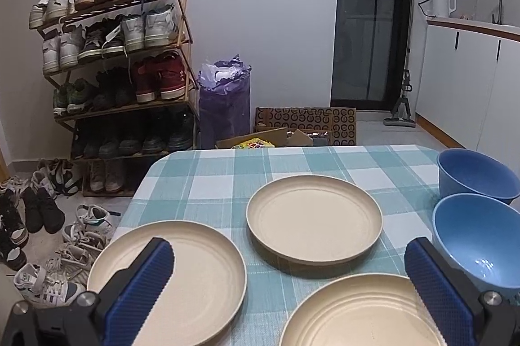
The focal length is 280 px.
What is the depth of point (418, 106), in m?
2.077
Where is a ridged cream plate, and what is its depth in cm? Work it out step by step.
Pixel: (305, 218)
Edges: (246, 219), (382, 219)
Apparent size = 382 - 246 = 136 px
Physical size: about 19.7 cm
Depth = focal length * physical size / apparent size = 280 * 19.7 / 136 = 40.6 cm
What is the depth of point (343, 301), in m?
0.268
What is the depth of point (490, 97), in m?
1.264
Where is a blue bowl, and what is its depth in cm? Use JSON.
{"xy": [485, 238], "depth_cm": 31.0}
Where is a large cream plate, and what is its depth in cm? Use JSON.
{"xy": [202, 295], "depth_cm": 27.7}
